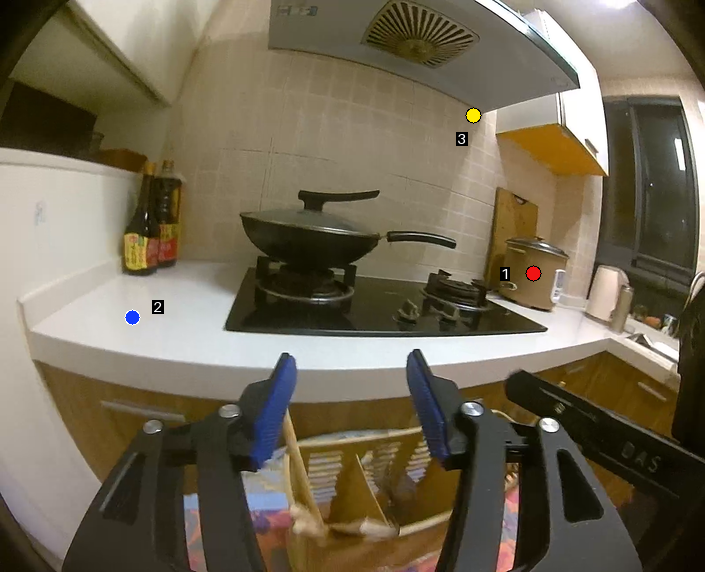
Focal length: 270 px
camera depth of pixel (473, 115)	87 centimeters.
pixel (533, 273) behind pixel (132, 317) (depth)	49 centimeters.
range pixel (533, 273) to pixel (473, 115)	69 centimeters.
